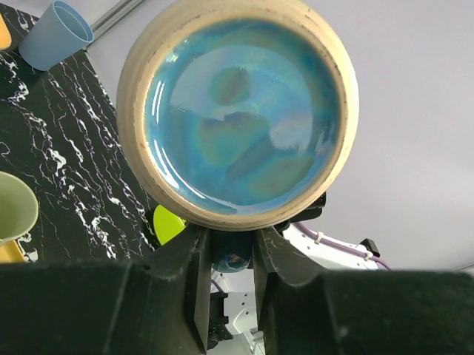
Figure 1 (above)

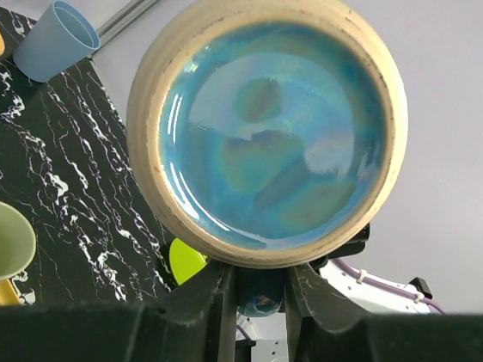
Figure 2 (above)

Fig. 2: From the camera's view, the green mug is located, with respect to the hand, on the left.
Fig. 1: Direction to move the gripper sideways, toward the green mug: left.
